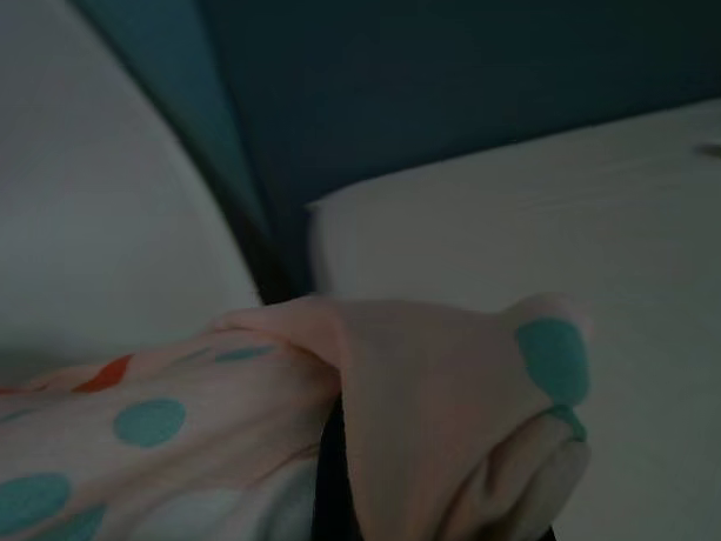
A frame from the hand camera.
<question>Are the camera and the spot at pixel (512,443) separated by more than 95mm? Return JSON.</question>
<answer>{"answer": false}</answer>
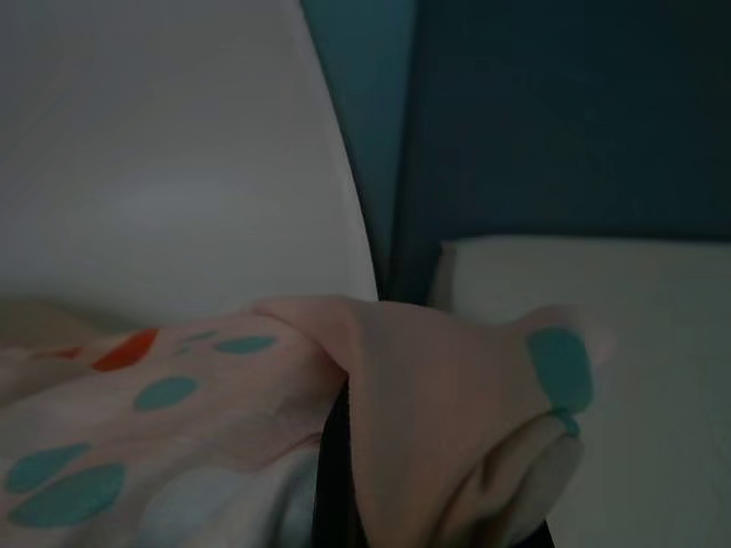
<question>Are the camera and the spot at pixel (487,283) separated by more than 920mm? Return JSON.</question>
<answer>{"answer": false}</answer>
